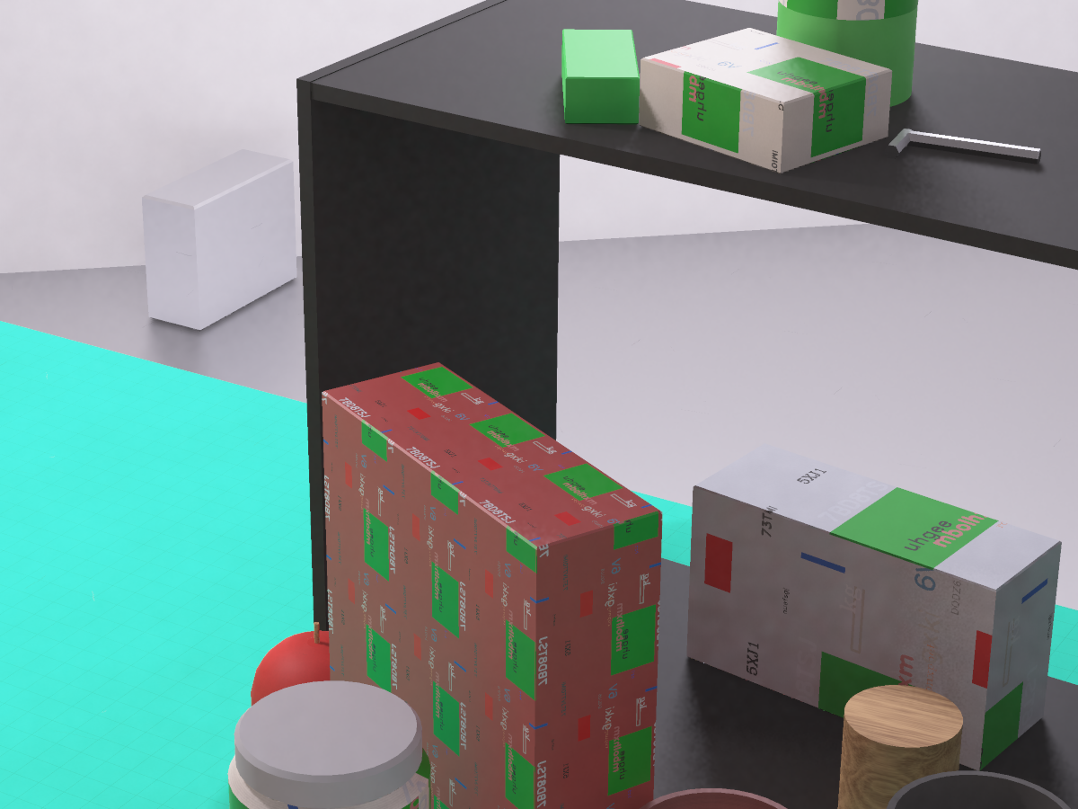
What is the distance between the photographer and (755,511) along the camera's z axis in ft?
4.069

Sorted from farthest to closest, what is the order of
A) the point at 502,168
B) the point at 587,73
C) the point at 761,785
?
the point at 502,168 > the point at 761,785 > the point at 587,73

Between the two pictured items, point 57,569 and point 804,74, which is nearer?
point 804,74

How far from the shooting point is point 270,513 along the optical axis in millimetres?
1455

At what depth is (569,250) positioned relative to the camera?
13.937 feet

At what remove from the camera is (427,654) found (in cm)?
107.0

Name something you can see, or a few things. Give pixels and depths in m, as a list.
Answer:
- hex key (961, 146): 1.062 m

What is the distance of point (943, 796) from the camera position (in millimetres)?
1032

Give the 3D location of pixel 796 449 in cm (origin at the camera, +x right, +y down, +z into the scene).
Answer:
(35.4, 6.2, 357.8)

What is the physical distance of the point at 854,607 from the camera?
1.222 m

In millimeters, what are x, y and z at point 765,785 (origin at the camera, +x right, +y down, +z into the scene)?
(104, 175, 1196)

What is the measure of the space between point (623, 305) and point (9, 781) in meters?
2.876

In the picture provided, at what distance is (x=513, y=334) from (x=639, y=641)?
1.154 feet

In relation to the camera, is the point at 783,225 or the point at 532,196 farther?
the point at 783,225

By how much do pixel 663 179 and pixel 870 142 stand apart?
10.528ft

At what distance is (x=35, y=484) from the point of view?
1484 millimetres

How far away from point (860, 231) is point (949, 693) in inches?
125.24

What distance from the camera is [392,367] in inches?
49.29
